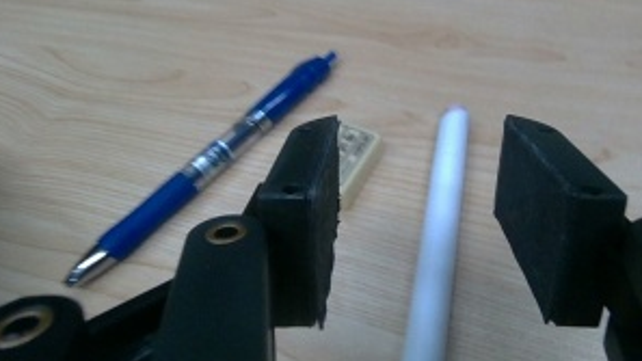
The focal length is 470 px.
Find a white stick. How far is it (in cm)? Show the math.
Position in the image: (435, 245)
Edges: (420, 249), (457, 254)
Size in the image = √((457 - 420)² + (254 - 249)²) = 37 px
Real size ≈ 1.2 cm
Depth = focal length × real size / size in the image = 470 × 1.2 / 37 = 15.2 cm
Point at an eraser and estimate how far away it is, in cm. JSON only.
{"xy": [357, 161], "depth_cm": 18.2}
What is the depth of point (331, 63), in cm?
24.3
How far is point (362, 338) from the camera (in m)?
0.149
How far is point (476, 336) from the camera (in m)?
0.147
